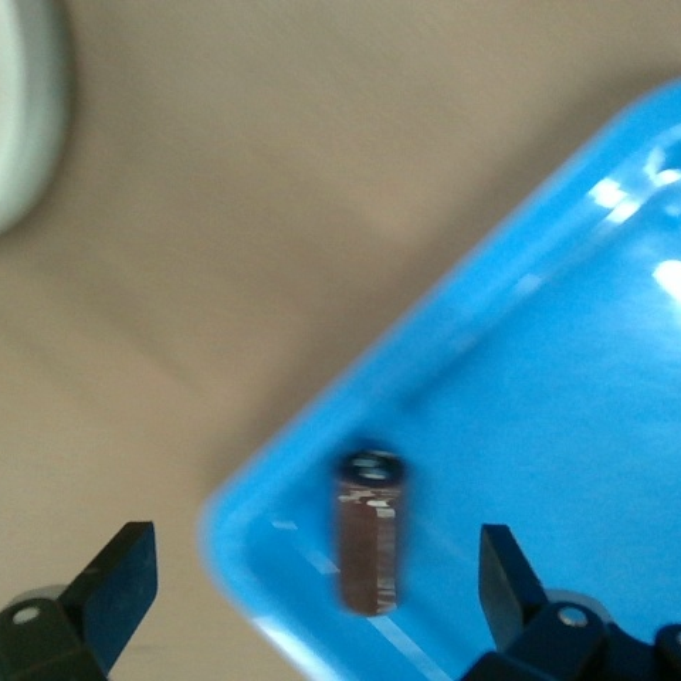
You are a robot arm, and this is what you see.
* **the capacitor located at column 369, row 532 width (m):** 0.023
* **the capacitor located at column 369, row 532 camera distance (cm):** 19.8
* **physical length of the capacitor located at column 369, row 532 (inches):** 2.5
